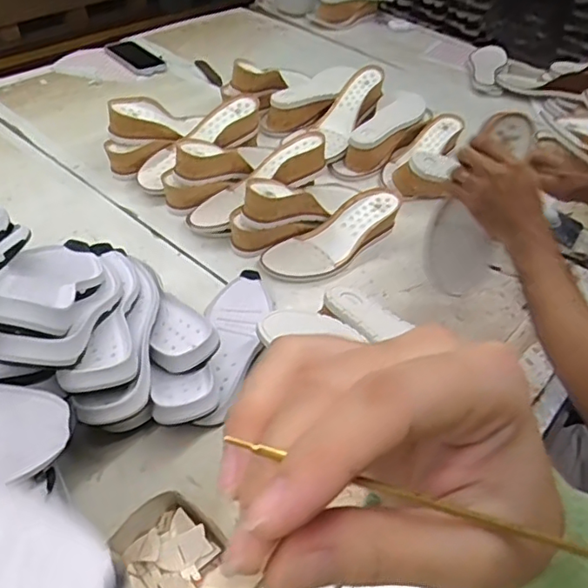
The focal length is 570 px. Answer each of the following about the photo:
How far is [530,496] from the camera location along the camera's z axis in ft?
0.527

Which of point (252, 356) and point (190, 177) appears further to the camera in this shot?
point (190, 177)

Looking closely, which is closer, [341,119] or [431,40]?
[341,119]

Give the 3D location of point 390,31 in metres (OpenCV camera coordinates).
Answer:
(0.262, -0.715, 1.562)

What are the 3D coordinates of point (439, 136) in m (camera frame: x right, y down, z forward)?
(0.284, -0.307, 1.116)

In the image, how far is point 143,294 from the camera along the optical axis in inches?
27.16

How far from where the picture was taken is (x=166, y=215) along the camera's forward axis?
3.110 feet

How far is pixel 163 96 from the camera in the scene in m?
1.187

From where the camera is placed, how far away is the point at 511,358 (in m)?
0.156

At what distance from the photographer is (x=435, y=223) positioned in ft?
2.719

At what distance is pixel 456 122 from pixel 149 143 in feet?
1.920

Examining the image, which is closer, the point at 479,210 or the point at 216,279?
the point at 479,210

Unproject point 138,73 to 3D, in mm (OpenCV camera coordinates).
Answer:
(-347, -493, 1281)

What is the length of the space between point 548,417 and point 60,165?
0.893 m

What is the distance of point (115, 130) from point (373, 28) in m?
0.906

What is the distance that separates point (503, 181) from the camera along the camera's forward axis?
0.670m

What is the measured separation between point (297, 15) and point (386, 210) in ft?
3.073

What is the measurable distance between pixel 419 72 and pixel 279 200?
0.768 meters

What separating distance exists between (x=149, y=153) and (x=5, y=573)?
803 millimetres

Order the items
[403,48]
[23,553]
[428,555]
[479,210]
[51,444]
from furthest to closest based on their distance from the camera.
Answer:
[403,48], [479,210], [51,444], [23,553], [428,555]

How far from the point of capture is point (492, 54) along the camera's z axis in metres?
1.418

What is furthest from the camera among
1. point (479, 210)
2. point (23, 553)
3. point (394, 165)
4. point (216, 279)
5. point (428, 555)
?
point (394, 165)

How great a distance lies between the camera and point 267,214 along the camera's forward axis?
2.782 feet
